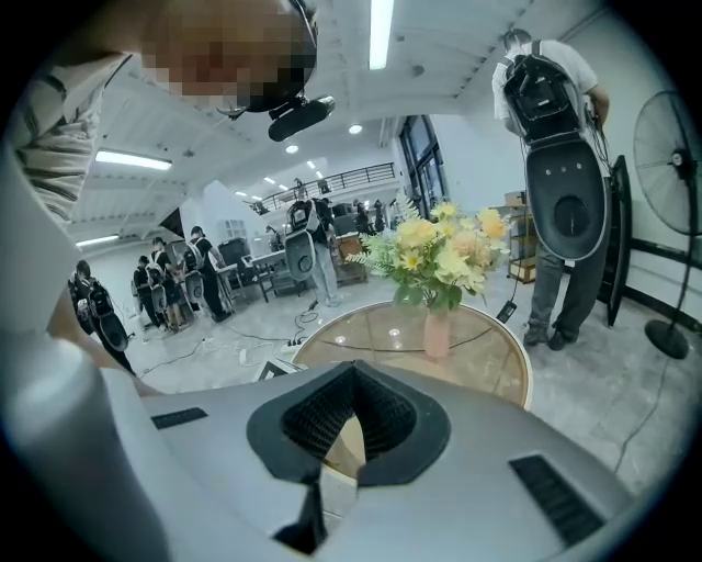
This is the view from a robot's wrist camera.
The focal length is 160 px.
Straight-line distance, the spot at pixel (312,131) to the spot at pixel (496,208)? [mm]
Around 2988 mm, point to point.
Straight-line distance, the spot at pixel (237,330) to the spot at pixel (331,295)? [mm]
Around 1276 mm, point to point.
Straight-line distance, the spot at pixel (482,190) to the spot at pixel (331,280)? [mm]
Around 3048 mm, point to point.
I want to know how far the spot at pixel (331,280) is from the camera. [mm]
Approximately 1824 mm.
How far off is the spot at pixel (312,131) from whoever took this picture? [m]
Estimated at 2.183 m.
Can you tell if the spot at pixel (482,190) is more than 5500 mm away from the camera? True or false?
false
